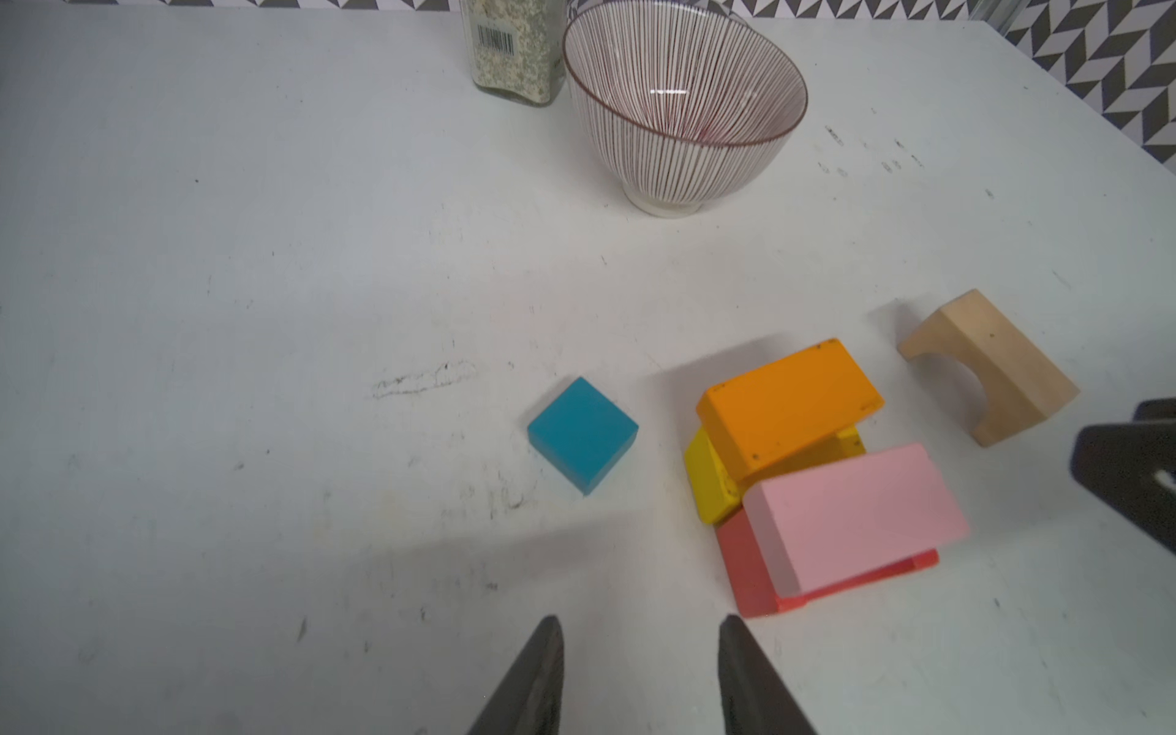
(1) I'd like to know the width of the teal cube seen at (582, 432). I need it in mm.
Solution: 32
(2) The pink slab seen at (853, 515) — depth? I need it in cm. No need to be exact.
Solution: 12
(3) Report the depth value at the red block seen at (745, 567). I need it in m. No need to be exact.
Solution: 0.14
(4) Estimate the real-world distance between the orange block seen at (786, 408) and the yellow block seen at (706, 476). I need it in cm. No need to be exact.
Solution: 4
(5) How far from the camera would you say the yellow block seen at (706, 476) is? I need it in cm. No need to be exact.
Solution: 15
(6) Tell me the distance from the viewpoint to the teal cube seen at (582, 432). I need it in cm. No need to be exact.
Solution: 15
